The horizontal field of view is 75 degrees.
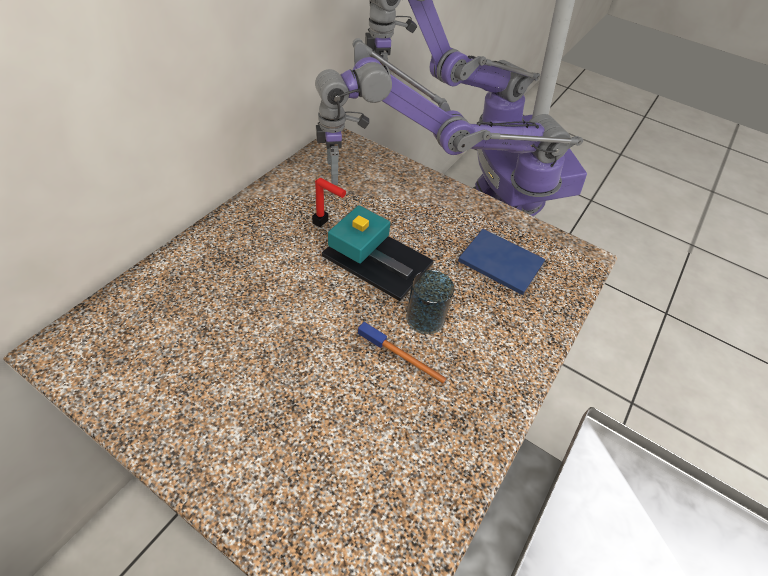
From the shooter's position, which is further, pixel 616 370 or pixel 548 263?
pixel 616 370

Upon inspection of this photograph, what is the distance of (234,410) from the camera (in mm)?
1068

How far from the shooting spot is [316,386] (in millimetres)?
1119

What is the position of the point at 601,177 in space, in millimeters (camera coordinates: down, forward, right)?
(-697, 3144, 1372)

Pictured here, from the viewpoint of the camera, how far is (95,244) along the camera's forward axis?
116.8cm

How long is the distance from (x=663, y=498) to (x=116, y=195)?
137.9cm

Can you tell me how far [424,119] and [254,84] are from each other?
47.0 cm

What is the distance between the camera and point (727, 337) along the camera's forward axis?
2.403m

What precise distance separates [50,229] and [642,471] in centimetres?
137.3

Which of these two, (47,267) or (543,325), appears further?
(543,325)

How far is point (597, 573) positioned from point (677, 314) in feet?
6.209

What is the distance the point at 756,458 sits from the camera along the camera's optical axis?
2017 millimetres

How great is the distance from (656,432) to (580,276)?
1.075 metres

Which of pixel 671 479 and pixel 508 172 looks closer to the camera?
pixel 671 479

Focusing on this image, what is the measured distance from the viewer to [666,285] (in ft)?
8.502

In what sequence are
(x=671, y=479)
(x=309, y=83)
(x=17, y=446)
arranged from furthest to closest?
(x=309, y=83)
(x=17, y=446)
(x=671, y=479)

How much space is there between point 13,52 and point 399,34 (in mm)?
1327

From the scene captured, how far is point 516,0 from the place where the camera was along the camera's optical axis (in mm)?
2664

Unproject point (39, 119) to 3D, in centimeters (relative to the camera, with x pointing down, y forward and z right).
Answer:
(-31.4, 92.9, -64.3)

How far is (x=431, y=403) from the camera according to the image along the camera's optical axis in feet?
3.656

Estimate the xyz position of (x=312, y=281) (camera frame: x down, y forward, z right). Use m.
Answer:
(-0.017, 1.311, -0.188)

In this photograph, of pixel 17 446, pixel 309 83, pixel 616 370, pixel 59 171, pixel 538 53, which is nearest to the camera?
pixel 59 171

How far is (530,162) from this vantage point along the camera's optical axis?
1.588m
